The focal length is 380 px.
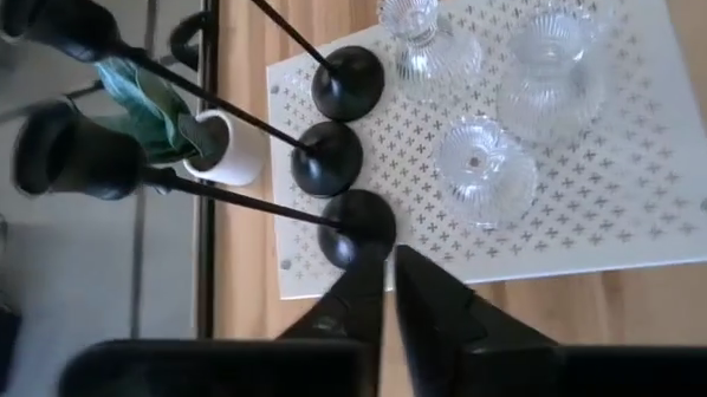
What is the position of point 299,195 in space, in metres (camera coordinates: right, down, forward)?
(-0.049, -0.003, 0.348)

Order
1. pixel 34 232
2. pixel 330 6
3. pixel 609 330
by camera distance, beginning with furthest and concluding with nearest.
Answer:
pixel 34 232, pixel 330 6, pixel 609 330

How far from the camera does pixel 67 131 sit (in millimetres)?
115

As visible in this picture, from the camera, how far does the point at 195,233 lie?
0.584m

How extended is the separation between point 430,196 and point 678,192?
15.3 cm

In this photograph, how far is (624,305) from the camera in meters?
0.360

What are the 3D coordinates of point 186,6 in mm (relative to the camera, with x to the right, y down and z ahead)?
(-887, -1019, 2020)

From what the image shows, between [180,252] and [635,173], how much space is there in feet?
6.156

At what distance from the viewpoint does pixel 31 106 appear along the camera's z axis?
2.530m

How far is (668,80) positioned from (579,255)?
12.5 cm

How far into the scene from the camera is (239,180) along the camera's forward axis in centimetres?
55.1

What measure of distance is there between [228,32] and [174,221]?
1.440 metres

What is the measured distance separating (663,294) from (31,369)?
293.7 cm

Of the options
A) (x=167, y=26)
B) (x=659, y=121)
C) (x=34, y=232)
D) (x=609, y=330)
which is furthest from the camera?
(x=34, y=232)

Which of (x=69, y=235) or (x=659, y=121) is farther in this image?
(x=69, y=235)

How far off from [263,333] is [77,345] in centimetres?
211.3

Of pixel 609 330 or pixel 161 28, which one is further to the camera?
pixel 161 28

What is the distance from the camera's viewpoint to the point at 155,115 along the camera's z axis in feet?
1.451

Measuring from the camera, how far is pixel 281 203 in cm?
35.7

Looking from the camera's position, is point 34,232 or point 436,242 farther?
point 34,232

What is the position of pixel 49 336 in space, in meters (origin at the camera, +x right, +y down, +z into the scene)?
(-1.732, 0.783, 2.137)

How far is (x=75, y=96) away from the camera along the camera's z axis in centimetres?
234.1

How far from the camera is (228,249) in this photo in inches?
22.53
